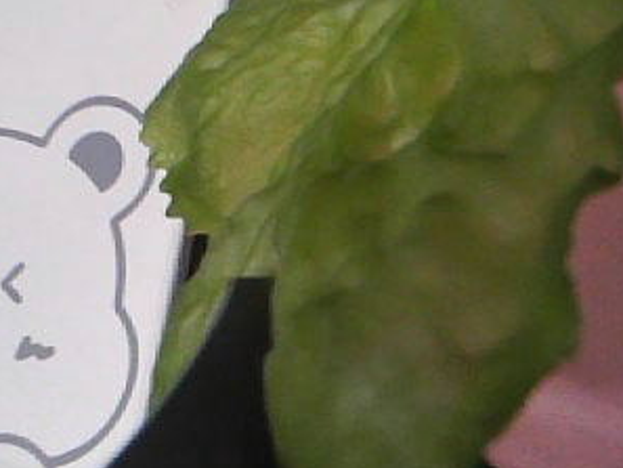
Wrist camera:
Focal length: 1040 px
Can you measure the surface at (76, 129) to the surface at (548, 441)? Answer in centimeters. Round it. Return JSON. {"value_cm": 14}
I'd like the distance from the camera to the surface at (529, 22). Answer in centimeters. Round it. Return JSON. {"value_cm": 8}
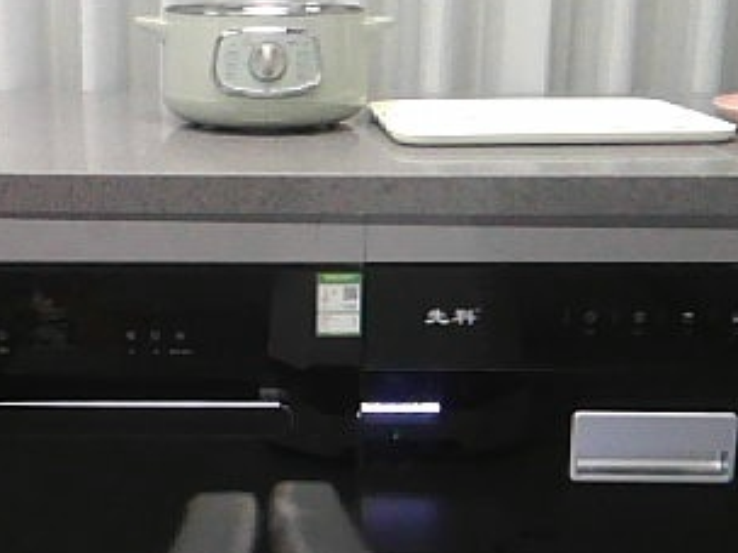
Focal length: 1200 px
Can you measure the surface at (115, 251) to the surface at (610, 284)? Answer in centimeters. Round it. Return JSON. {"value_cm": 48}
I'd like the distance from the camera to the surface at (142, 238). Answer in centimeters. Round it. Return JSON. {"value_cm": 113}
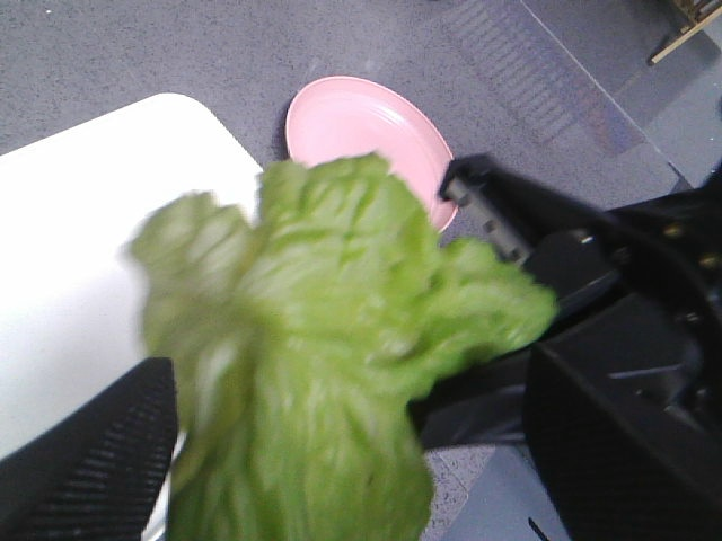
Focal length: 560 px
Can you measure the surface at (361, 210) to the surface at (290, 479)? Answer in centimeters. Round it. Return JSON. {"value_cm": 6}
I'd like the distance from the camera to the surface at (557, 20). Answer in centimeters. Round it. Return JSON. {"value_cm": 94}
